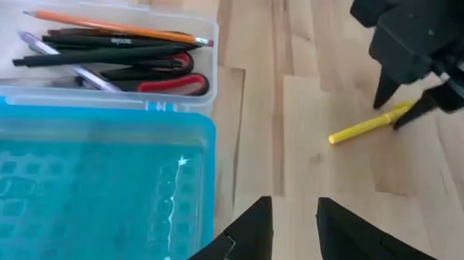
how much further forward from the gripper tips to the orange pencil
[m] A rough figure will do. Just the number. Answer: 0.24
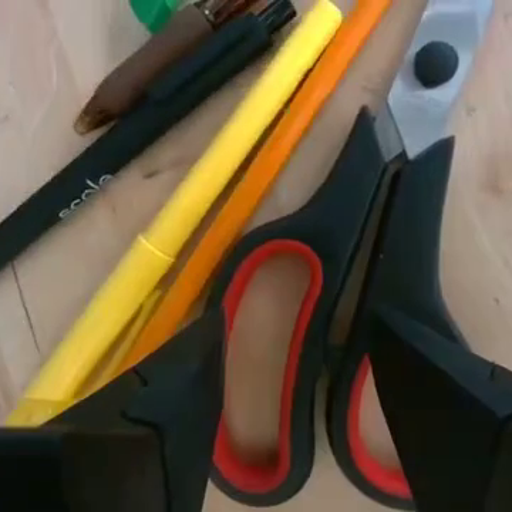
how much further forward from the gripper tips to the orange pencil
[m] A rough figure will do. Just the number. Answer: 0.01
